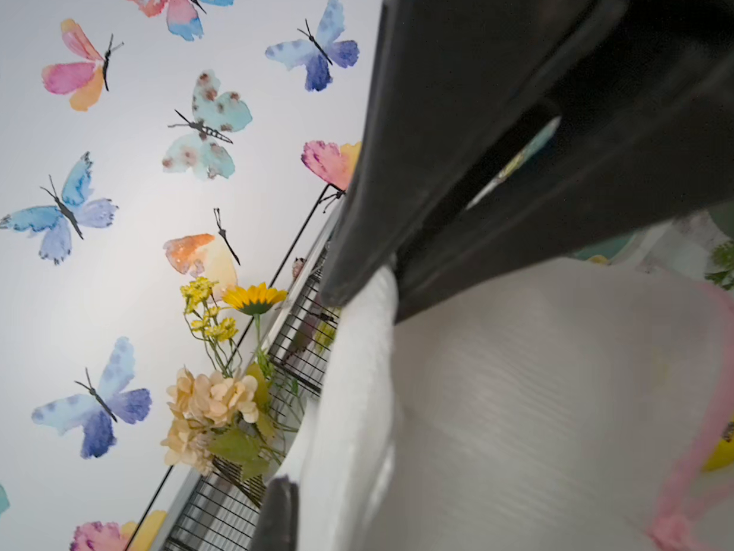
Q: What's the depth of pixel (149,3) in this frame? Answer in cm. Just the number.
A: 51.0
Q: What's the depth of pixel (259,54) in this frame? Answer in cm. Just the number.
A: 55.2
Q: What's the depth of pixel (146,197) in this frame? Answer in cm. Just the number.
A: 48.6
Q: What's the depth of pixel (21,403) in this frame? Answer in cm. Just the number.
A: 41.5
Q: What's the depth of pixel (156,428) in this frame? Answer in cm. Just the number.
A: 46.3
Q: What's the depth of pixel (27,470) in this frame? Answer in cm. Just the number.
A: 41.1
